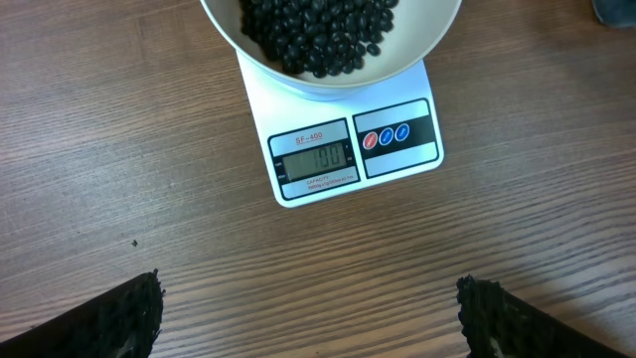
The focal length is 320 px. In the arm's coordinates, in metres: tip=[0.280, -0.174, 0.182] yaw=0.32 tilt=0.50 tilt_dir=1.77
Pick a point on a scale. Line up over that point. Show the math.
Scale: at (398, 149)
Where the gripper would land: (303, 225)
Error right in the picture: about 0.080 m
Error up in the picture: about 0.067 m
Picture right, in the arm's axes = (cos(yaw), sin(yaw)) = (cos(0.32), sin(0.32)) = (0.949, 0.315)
Picture up, in the arm's axes = (-sin(yaw), cos(yaw)) = (-0.315, 0.949)
Move = error right * picture right + error up * picture up = 0.080 * (0.949, 0.315) + 0.067 * (-0.315, 0.949) = (0.055, 0.089) m
New position = tip + move = (0.280, -0.174) + (0.055, 0.089) = (0.335, -0.085) m
Distance to move = sqrt(0.055^2 + 0.089^2) = 0.105 m
Lined up already (within 0.02 m)? 0.105 >= 0.02, so no
